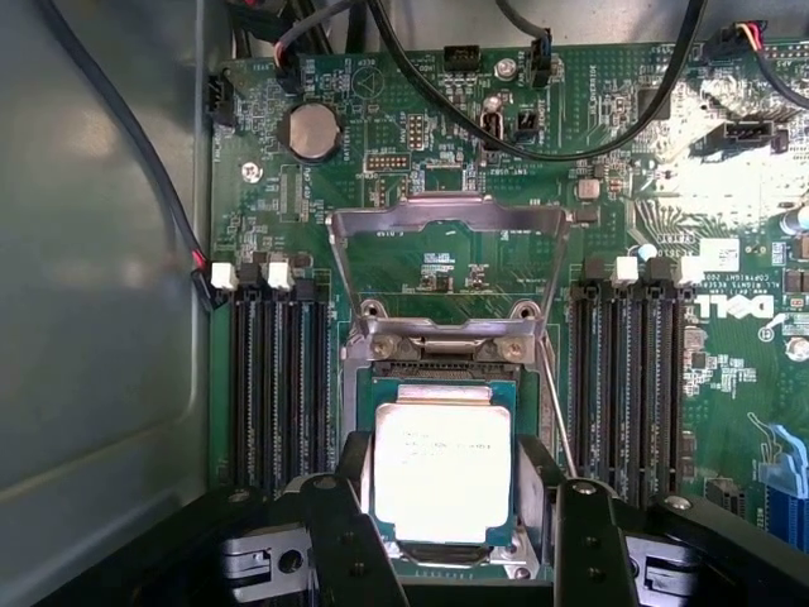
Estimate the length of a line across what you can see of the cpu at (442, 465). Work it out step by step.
Actual span ≈ 3.9 cm
Opposite edges: (441, 541), (444, 404)
Span in the image = √((444 − 441)² + (541 − 404)²) = 137 px
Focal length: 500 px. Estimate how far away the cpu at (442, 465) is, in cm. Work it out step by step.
Distance from the camera = focal length × actual span ÷ span in the image = 500 × 3.9 ÷ 137 = 14.2 cm
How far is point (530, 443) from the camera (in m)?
0.141
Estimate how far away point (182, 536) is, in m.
0.087
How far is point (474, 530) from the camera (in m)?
0.142
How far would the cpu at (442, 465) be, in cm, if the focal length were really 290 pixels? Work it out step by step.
Distance from the camera = focal length × actual span ÷ span in the image = 290 × 3.9 ÷ 137 = 8.3 cm
